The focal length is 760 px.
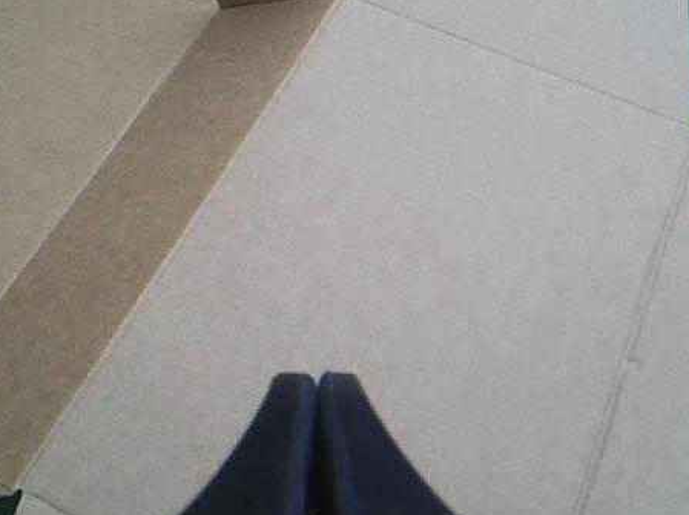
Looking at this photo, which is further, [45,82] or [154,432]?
[45,82]

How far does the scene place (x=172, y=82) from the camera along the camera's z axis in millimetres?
411

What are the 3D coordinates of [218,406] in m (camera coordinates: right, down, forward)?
(-0.052, 0.062, 0.314)

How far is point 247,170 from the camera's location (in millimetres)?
377

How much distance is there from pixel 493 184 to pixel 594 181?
0.045 meters

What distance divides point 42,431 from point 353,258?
0.497 feet

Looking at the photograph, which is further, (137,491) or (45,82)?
(45,82)

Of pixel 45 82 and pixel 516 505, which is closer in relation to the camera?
pixel 516 505

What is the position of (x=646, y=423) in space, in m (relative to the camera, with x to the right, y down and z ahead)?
(0.114, 0.063, 0.297)

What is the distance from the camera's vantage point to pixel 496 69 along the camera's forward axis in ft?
1.294

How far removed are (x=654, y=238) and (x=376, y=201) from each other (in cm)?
12.2

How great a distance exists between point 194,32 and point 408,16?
0.403 feet

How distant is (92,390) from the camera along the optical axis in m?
0.322

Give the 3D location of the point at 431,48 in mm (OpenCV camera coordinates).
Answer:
(47, -113, 408)

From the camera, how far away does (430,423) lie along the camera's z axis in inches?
11.99

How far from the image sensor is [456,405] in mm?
308

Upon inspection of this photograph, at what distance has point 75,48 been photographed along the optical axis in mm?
434

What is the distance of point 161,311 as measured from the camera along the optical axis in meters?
0.339

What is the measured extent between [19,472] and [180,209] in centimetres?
13.5

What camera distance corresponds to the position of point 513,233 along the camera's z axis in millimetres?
345

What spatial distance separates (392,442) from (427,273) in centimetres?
24.3
